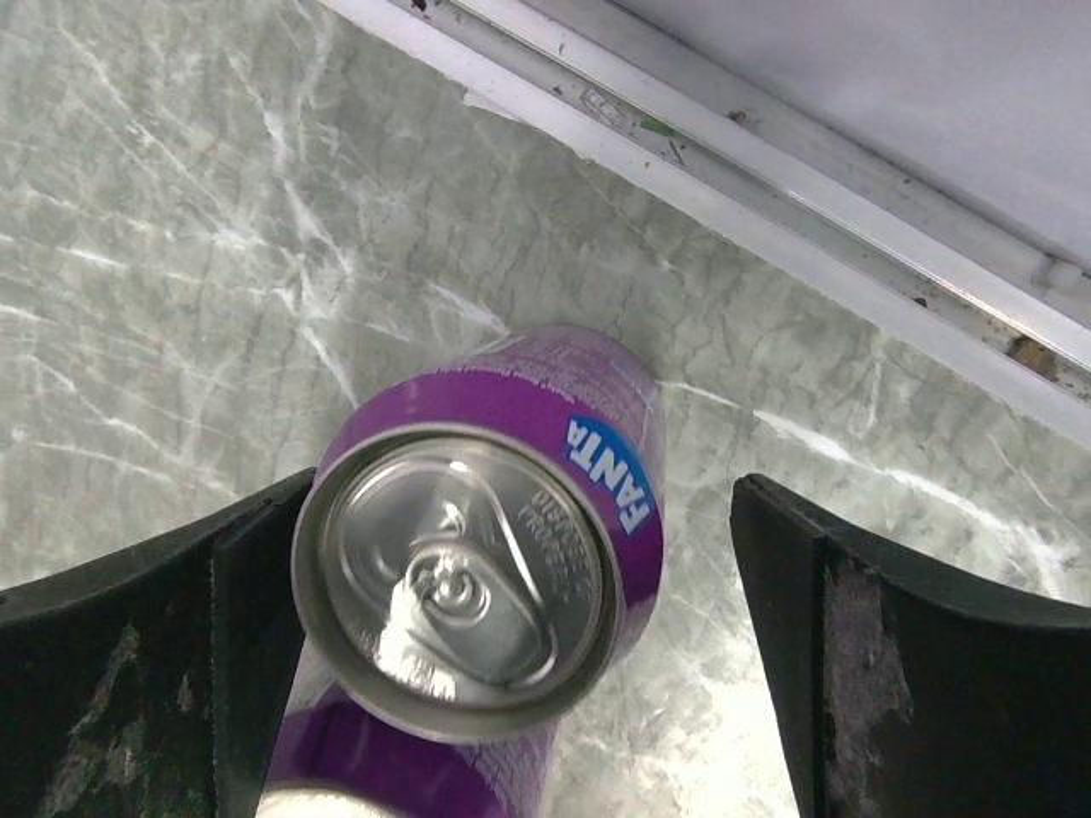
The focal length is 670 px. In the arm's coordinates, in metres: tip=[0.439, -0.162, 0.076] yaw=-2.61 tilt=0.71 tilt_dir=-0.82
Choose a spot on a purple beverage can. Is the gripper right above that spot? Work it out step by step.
Purple beverage can: at (479, 553)
Where the gripper would land: (544, 479)
Error right in the picture ≈ 0.000 m
Error up in the picture ≈ 0.004 m
Picture right, in the arm's axes = (cos(yaw), sin(yaw)) = (cos(-2.61), sin(-2.61)) = (-0.862, -0.507)
Picture up, in the arm's axes = (-sin(yaw), cos(yaw)) = (0.507, -0.862)
Move = error right · picture right + error up · picture up = 0.000 · (-0.862, -0.507) + 0.004 · (0.507, -0.862) = (0.002, -0.003) m
Goal = tip + move = (0.439, -0.162) + (0.002, -0.003) = (0.441, -0.165) m
Distance to move = √(0.002² + (-0.003)²) = 0.004 m
Lined up (within 0.02 m)? 0.004 < 0.02, so yes
